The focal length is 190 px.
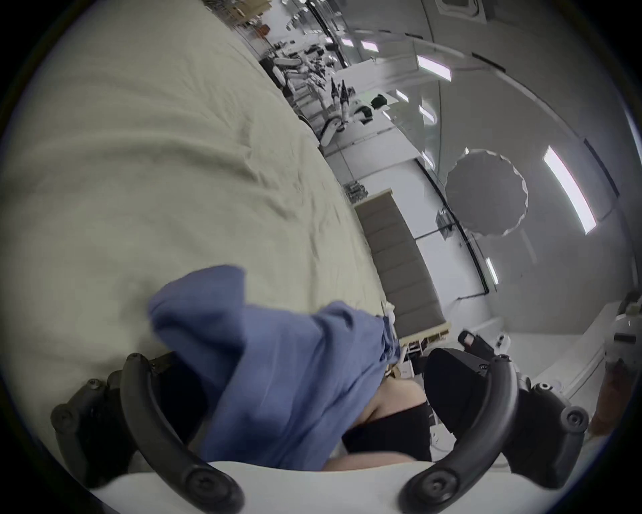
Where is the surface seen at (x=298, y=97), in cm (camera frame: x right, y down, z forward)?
(-55.1, -384.9, 349.1)

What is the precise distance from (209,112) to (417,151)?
137.03 inches

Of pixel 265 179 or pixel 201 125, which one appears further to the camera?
pixel 265 179

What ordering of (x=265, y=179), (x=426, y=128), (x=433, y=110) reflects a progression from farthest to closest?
(x=426, y=128) > (x=433, y=110) > (x=265, y=179)

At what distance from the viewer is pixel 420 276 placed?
120.1 centimetres

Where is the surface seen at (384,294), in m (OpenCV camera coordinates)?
(0.421, 0.246, 1.212)

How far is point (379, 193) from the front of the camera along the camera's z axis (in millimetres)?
1564

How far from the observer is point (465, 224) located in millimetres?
1405

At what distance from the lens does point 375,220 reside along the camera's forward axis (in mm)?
1489

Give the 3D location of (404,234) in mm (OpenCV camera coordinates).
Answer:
(632, -178, 1346)

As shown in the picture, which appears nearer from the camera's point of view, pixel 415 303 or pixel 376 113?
pixel 415 303

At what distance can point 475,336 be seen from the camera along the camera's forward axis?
0.31 metres

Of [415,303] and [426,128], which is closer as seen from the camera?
[415,303]

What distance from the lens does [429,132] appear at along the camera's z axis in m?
6.53

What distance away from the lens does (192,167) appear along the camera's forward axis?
10.7 centimetres

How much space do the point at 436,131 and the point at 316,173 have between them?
9.56 m

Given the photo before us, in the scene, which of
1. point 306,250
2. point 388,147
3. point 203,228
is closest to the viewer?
point 203,228

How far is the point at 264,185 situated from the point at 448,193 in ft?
6.25

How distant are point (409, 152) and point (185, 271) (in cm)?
353.9

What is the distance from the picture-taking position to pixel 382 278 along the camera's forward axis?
1315 mm

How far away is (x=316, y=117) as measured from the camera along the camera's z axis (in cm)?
406.8

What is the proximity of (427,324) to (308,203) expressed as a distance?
115.5cm
